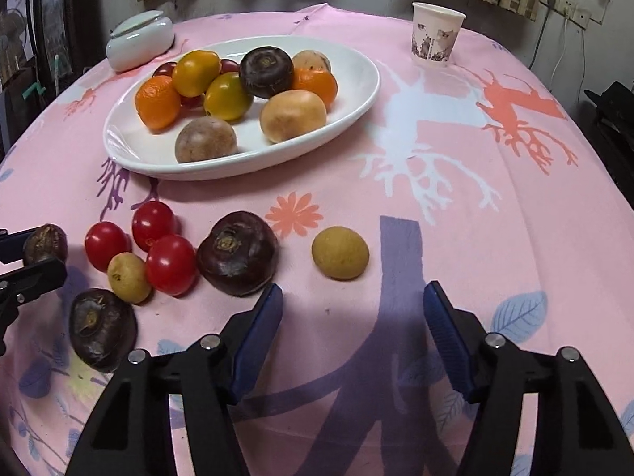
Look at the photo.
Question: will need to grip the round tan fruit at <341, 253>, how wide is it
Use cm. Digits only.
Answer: 2.7

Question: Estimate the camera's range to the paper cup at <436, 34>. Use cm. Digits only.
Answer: 27.7

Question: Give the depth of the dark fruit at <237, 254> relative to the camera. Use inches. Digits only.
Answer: 4.6

